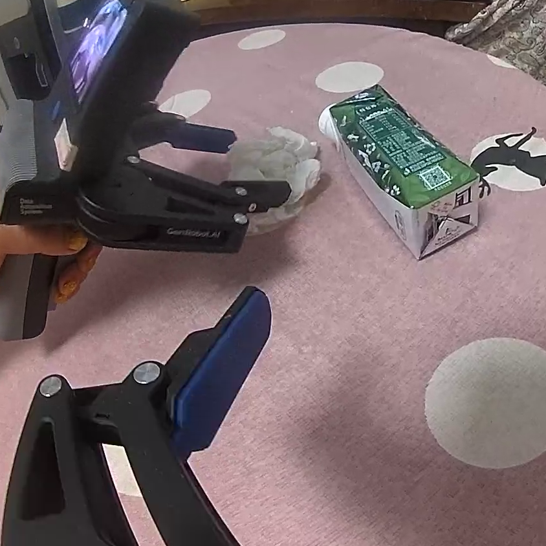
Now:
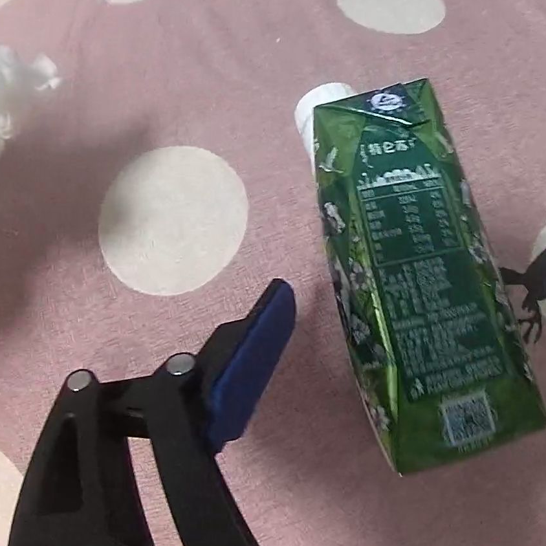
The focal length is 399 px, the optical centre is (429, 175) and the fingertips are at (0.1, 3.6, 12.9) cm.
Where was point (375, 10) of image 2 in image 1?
[341, 83]
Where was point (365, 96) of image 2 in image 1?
[350, 98]
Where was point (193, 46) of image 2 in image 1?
[242, 128]
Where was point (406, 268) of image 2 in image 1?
[388, 137]
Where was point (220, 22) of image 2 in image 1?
[251, 113]
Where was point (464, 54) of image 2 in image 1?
[402, 87]
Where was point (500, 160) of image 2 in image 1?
[438, 126]
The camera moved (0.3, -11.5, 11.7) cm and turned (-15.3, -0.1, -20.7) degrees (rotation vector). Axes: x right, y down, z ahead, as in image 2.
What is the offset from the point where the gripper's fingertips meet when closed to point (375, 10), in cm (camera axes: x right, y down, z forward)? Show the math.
Same point in image 1: (341, 83)
Lens distortion: noticeable, but triangulation still works here
With the camera's turn undone = (341, 83) rotated by (15.3, 0.1, 20.7) degrees = (395, -67)
Disparity in y = -67 − 10 = -77 px
Pixels from centre = -67 − 175 = -242 px
Depth = (focal length × move down − pixels from centre × move ahead) ÷ disparity = (399 × (-11.5) − (-242) × 11.7) ÷ (-77) = (-4588.5 − (-2831.4)) ÷ (-77) = -1757.1 ÷ (-77) = 22.8 cm
Right of the camera ≈ -3.4 cm
Down from the camera ≈ -10.2 cm
From the fingertips = (right, down, depth) − fingertips = (-3.4, -10.2, 22.8) − (0.1, 3.6, 12.9) = (-3.5, -13.8, 9.9) cm
Between the fingers? no
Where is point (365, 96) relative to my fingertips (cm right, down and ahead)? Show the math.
Same point in image 1: (350, 98)
Lens distortion: small
With the camera's turn undone = (350, 98) rotated by (15.3, 0.1, 20.7) degrees = (399, -46)
Disparity in y = -46 − 96 = -142 px
Pixels from centre = -46 − 175 = -221 px
Depth = (focal length × move down − pixels from centre × move ahead) ÷ disparity = (399 × (-11.5) − (-221) × 11.7) ÷ (-142) = (-4588.5 − (-2585.7)) ÷ (-142) = -2002.8 ÷ (-142) = 14.1 cm
Right of the camera = (x − centre x) × depth ÷ focal length = (365 − 429) × 14.1 ÷ 399 = -2.3 cm
Down from the camera = (y − centre y) × depth ÷ focal length = (96 − 175) × 14.1 ÷ 399 = -2.8 cm
From the fingertips = (right, down, depth) − fingertips = (-2.3, -2.8, 14.1) − (0.1, 3.6, 12.9) = (-2.4, -6.4, 1.2) cm
Between the fingers? no
